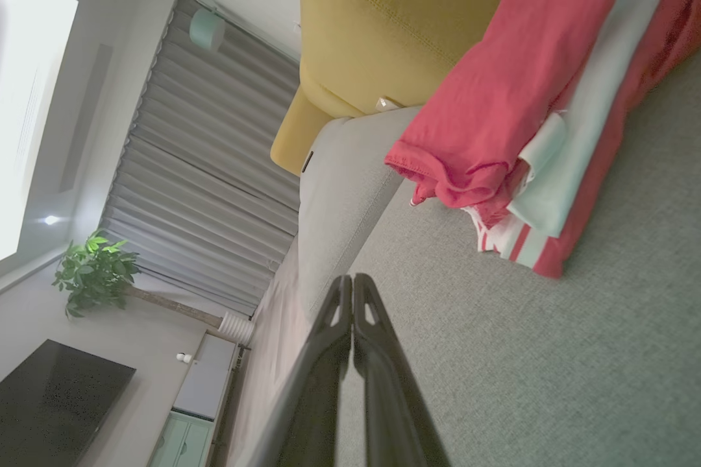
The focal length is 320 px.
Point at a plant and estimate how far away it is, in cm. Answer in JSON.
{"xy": [93, 273], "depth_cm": 291.5}
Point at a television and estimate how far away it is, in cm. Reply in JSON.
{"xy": [17, 402], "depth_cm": 200.4}
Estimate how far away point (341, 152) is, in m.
1.14
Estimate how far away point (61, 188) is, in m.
3.19
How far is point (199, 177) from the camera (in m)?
3.63
